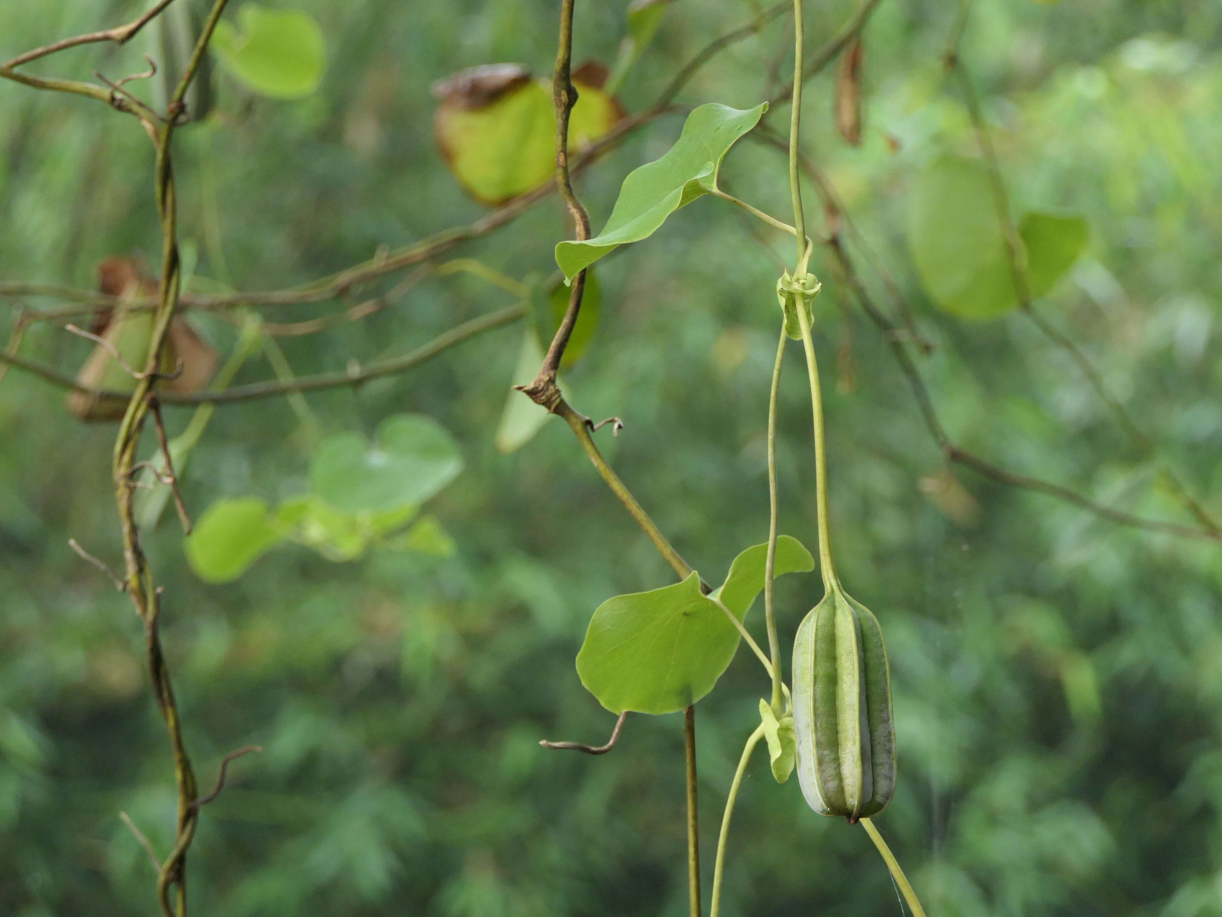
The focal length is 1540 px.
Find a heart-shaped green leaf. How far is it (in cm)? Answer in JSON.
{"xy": [675, 636], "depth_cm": 31.6}
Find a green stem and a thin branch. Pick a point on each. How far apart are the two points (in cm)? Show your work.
Green stem: at (771, 523), depth ≈ 28.8 cm
Thin branch: at (621, 489), depth ≈ 31.1 cm
Offset in the image plane ≈ 2.9 cm
Depth offset = 31.1 − 28.8 = 2.3 cm
Distance = √(offset in the image plane² + depth offset²) = √(2.9² + 2.3²) = 3.7 cm
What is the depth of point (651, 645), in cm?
31.6
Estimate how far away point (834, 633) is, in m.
0.27
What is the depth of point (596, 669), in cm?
31.5
